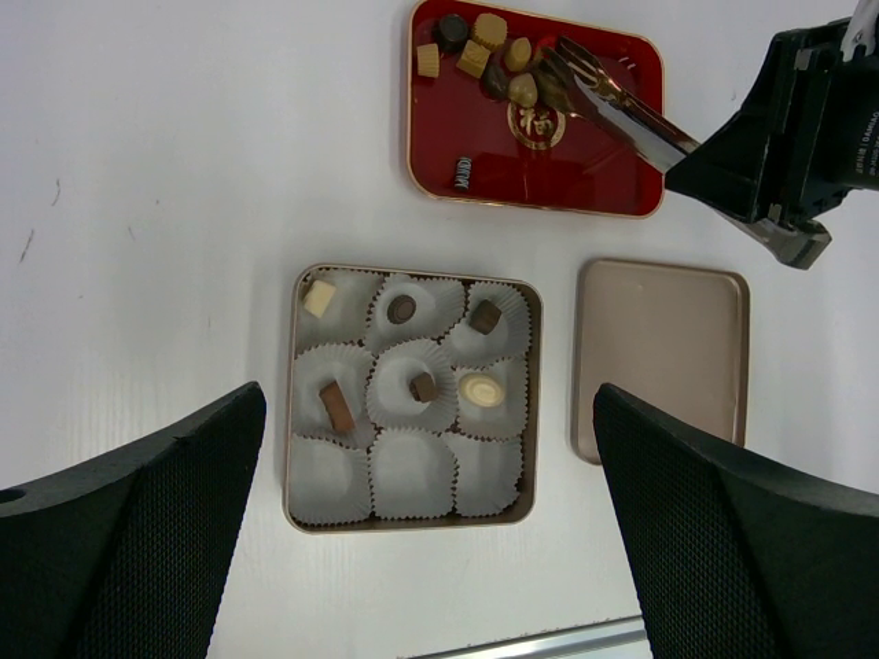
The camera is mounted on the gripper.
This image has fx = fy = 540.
Should the gripper translate right or left in the image frame to increase separation from the tan tin located at (291, 412)?
right
To get to the tan tin located at (291, 412) in this view, which way must the chocolate located at (425, 387) slide, left or right?
left
